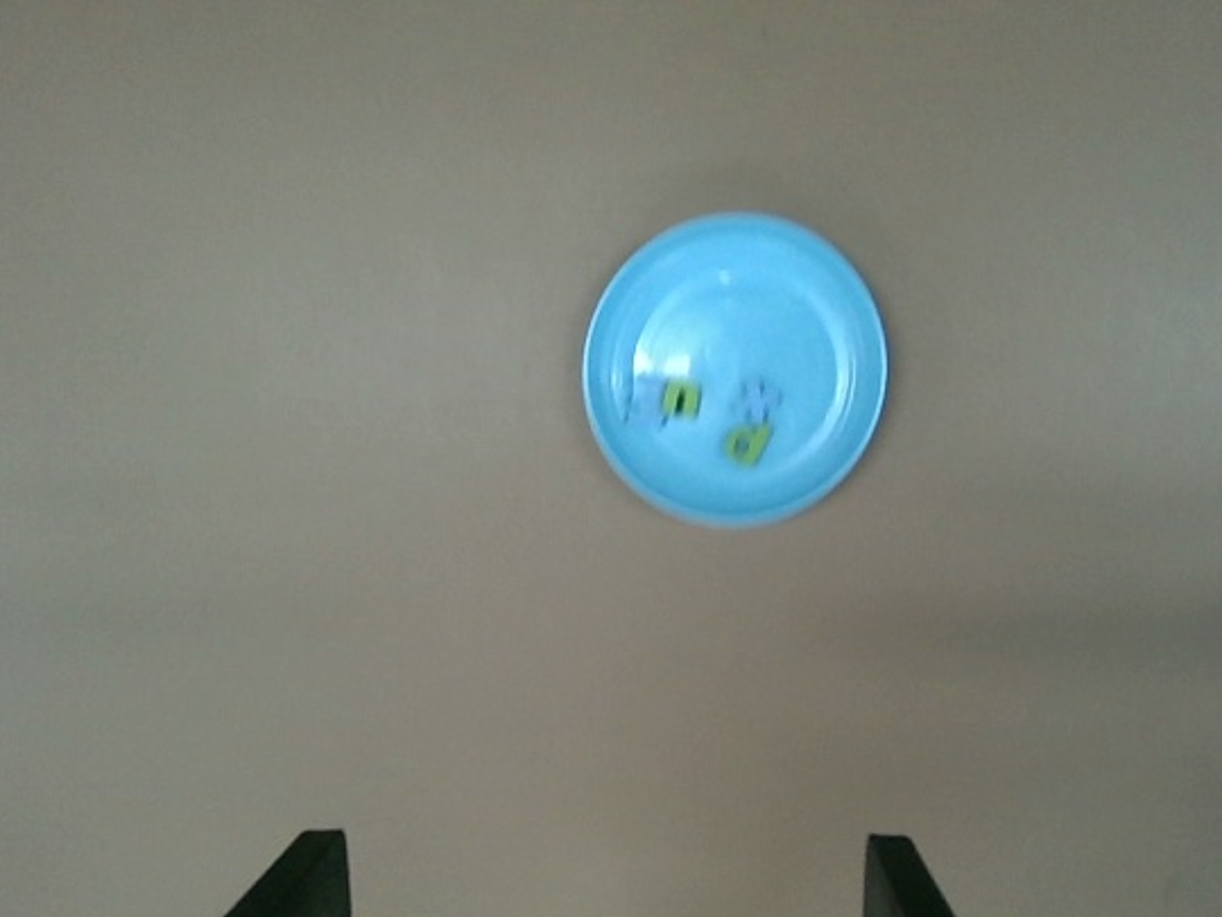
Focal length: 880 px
Input: Find the true width of the blue plate located at x=813, y=281.
Output: 20.1 centimetres
